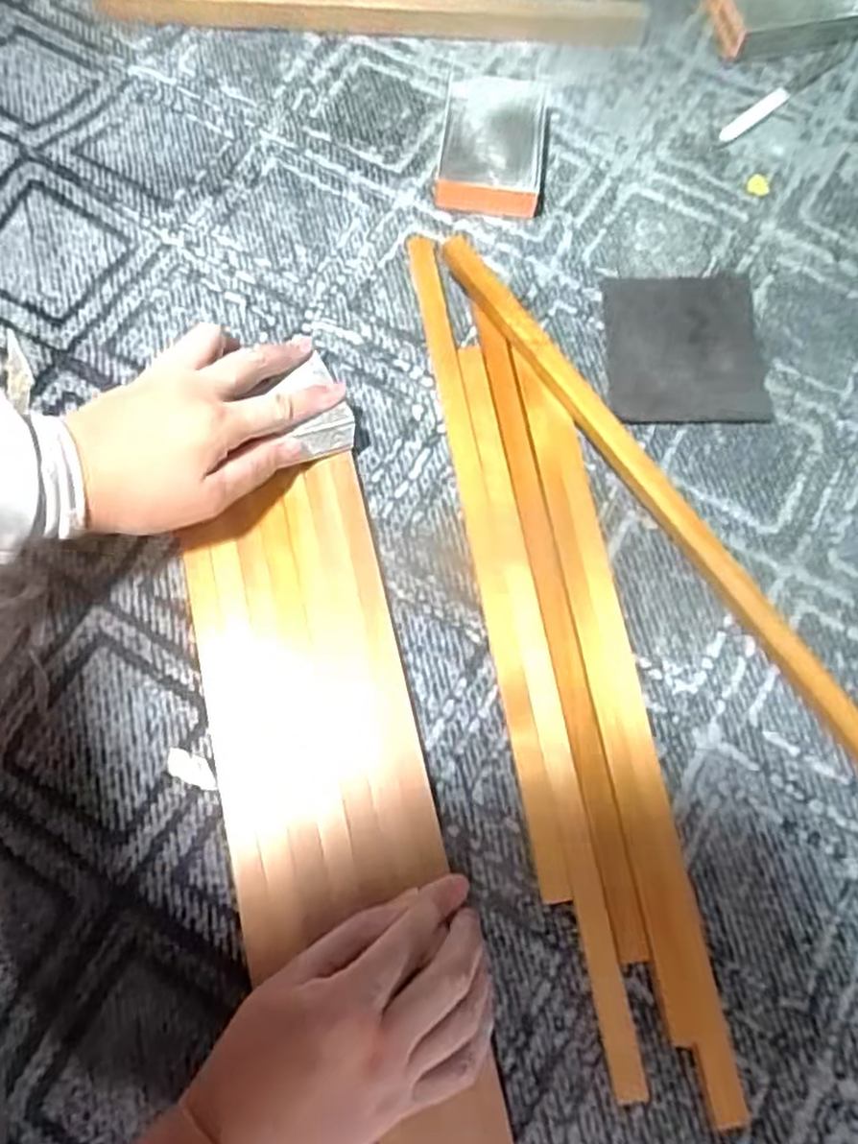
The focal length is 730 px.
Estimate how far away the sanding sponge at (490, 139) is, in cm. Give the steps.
Edges: (490, 77), (490, 217)
Physical size ≈ 9.8 cm
Size in pixels = 217 - 77 = 140 px
Depth = focal length * physical size / size in pixels = 730 * 9.8 / 140 = 51.1 cm
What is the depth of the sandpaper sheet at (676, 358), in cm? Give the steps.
Edges: (605, 346), (761, 347)
Physical size ≈ 10.1 cm
Size in pixels = sqrt((761 - 605)^2 + (347 - 346)^2) = 156 px
Depth = focal length * physical size / size in pixels = 730 * 10.1 / 156 = 47.3 cm
